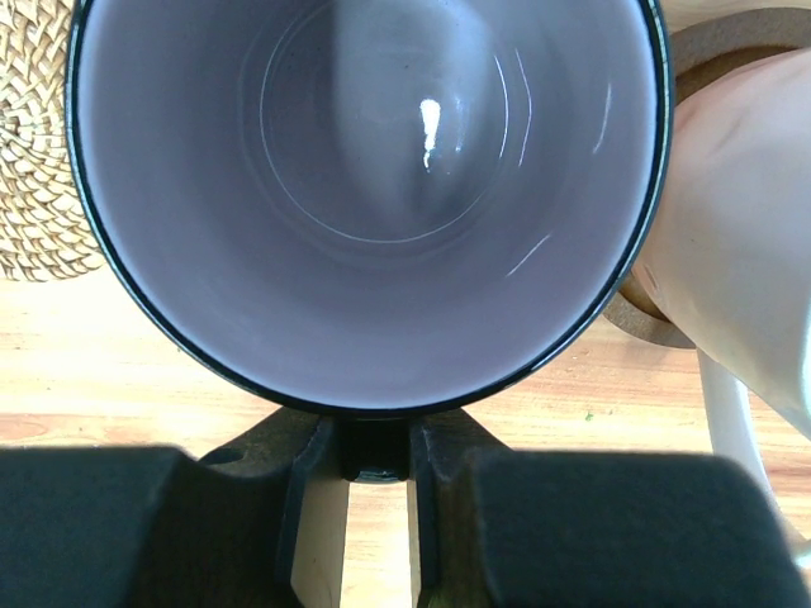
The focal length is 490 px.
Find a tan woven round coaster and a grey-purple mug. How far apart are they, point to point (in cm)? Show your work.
Tan woven round coaster: pixel (48, 243), depth ≈ 16.7 cm
Grey-purple mug: pixel (373, 205), depth ≈ 13.7 cm
Difference in the image plane ≈ 11.3 cm
Depth difference = 16.7 − 13.7 = 3.0 cm
Distance = √(difference in the image plane² + depth difference²) = √(11.3² + 3.0²) = 11.7 cm
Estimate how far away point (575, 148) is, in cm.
9.3
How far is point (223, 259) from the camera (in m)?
0.095
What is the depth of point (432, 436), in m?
0.085
